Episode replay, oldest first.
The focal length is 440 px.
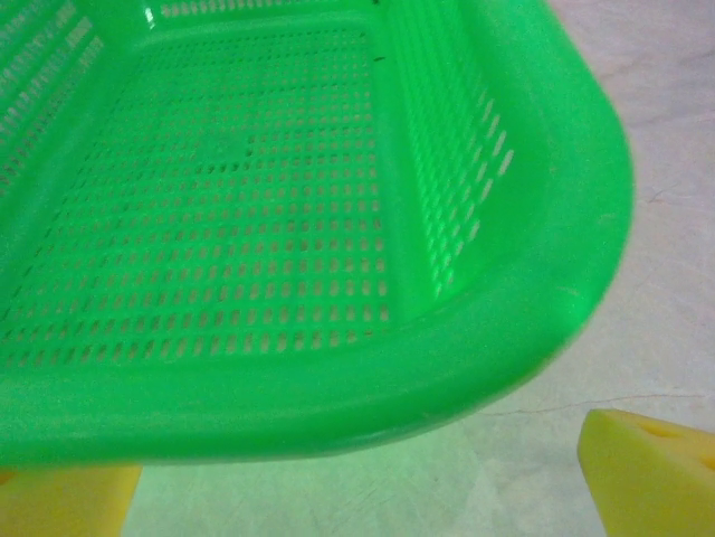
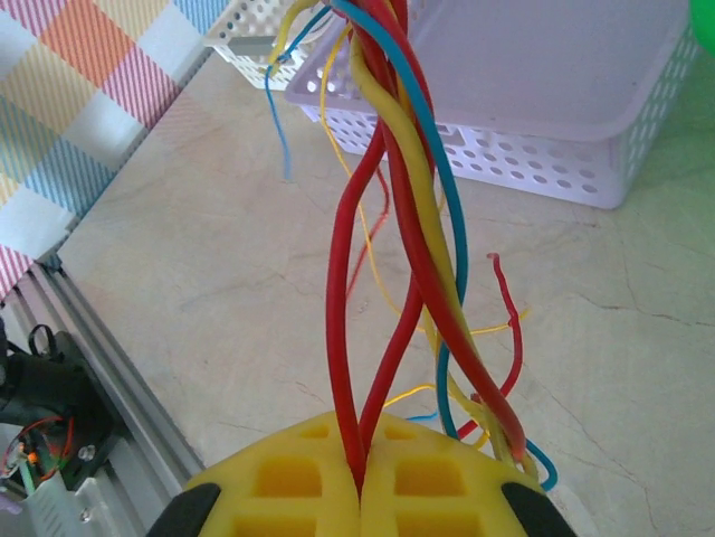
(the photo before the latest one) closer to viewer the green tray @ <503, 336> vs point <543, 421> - The green tray @ <503, 336>
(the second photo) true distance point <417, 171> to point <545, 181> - 23.2 cm
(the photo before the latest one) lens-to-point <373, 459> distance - 14.6 cm
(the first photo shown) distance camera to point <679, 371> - 15.5 cm
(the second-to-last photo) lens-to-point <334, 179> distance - 22.4 cm
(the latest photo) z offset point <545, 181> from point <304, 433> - 18.9 cm
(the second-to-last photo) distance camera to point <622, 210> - 7.8 cm
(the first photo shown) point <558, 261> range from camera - 7.2 cm
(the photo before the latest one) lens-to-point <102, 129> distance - 27.3 cm
